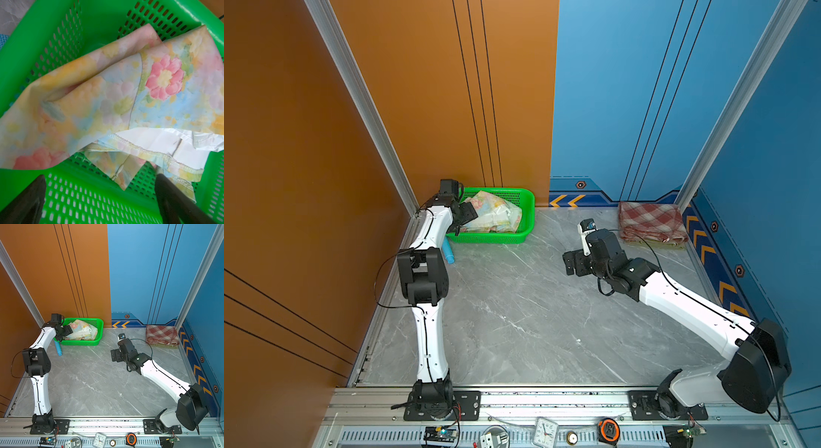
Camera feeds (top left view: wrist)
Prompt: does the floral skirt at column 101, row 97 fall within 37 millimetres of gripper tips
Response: No.

